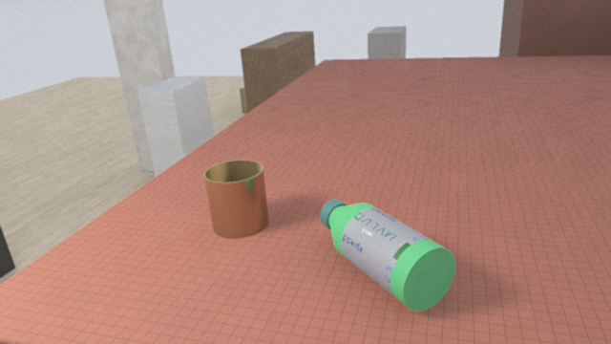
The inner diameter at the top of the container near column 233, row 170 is 60 mm.
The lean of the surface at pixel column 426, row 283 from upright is 0 deg.
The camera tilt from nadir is 67 deg.
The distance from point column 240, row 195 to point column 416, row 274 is 201 mm.
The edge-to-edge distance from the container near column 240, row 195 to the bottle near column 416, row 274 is 68 mm.
